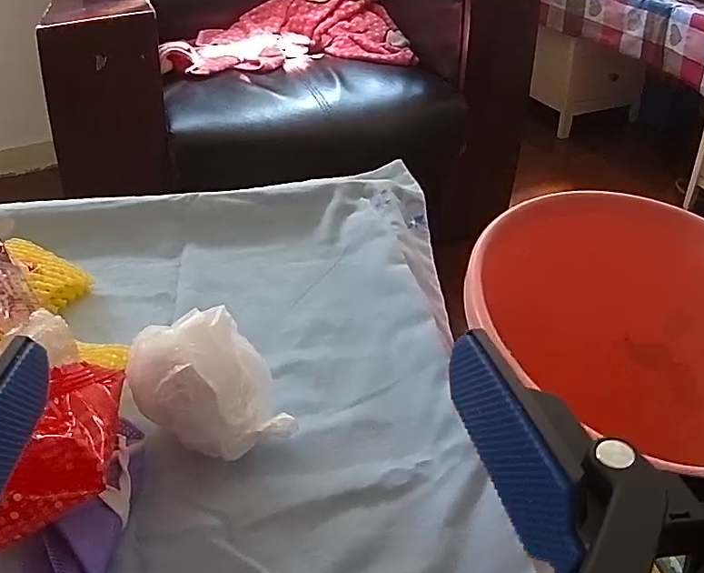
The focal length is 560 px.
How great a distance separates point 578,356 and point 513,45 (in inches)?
29.68

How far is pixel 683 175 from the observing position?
153.1cm

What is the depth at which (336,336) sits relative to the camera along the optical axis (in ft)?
0.980

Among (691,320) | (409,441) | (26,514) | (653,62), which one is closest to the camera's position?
(26,514)

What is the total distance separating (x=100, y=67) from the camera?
699 mm

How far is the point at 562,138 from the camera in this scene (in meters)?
1.696

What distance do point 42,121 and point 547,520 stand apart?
1.623 meters

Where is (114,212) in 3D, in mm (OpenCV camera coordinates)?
(-162, -48, 356)

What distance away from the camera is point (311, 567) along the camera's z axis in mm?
197

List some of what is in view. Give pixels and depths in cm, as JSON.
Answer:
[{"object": "purple scrap", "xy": [64, 558], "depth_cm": 16.4}, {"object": "pink cloth", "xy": [274, 59], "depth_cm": 102.8}, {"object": "red bag", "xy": [57, 448], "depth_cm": 15.0}, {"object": "checked cloth", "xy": [700, 39], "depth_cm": 109.5}, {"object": "white plastic bag", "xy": [202, 387], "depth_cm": 20.9}, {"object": "pink basin", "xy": [648, 339], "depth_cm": 37.9}]

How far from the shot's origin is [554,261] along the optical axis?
1.173 feet

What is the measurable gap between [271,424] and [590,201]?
246 millimetres

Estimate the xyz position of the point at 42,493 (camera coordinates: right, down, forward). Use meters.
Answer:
(-0.091, 0.069, 0.147)

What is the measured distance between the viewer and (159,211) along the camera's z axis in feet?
1.185

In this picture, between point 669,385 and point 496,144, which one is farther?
point 496,144

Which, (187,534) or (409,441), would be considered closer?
(187,534)

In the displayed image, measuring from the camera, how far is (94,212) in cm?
35.3

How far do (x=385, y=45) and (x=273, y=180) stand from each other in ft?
1.410
